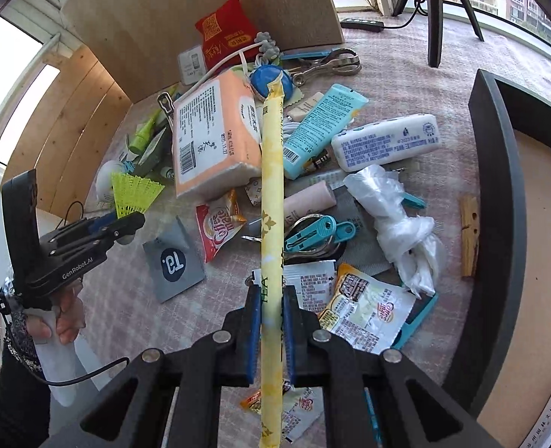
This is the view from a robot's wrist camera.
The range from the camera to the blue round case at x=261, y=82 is 21.2 cm.
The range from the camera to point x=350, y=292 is 13.9 cm.
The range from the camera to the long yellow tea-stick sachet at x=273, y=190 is 11.8 cm.
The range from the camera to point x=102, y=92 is 41.7 cm.
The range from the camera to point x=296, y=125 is 20.2 cm.
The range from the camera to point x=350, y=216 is 15.7 cm.
